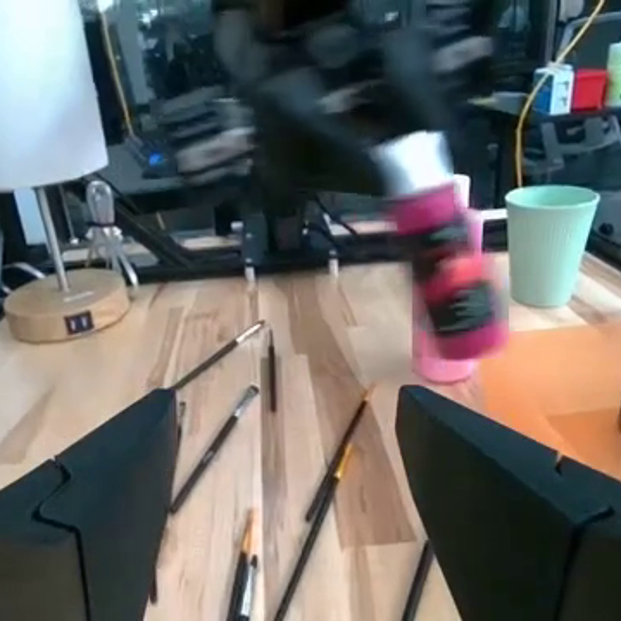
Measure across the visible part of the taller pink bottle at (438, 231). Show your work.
Physical span ≈ 9.9 cm
Opposite edges: (411, 135), (474, 358)
Apparent span = √((474 − 411)² + (358 − 135)²) = 232 px
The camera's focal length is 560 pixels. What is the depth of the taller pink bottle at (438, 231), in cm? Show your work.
Depth = focal length × physical span ÷ apparent span = 560 × 9.9 ÷ 232 = 23.9 cm
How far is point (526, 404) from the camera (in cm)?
31.3
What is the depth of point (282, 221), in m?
0.725
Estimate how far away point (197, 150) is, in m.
0.283
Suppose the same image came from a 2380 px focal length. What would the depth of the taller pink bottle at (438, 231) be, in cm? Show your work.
Depth = focal length × physical span ÷ apparent span = 2380 × 9.9 ÷ 232 = 101.6 cm
